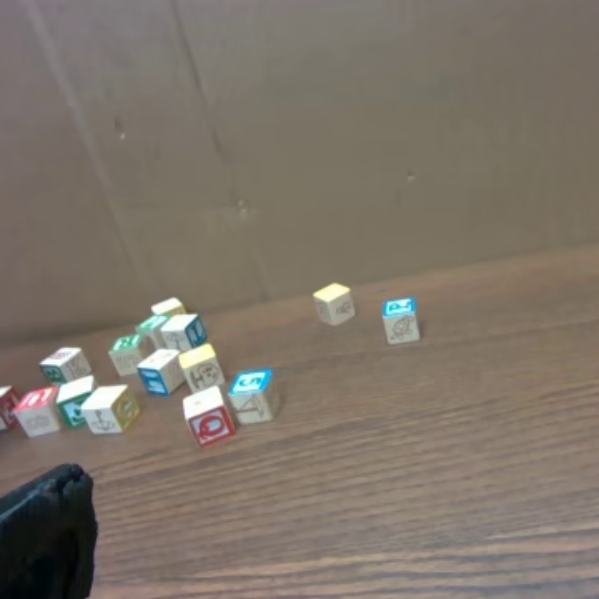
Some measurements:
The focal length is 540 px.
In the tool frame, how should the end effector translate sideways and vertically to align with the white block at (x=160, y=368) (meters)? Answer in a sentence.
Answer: The sideways and vertical offset from the gripper's axis to the white block at (x=160, y=368) is 0.196 m left and 0.189 m down.
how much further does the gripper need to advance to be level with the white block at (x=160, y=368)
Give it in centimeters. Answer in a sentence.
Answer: Moving straight along its axis, the tool tip reaches the level of the white block at (x=160, y=368) after 34.1 cm.
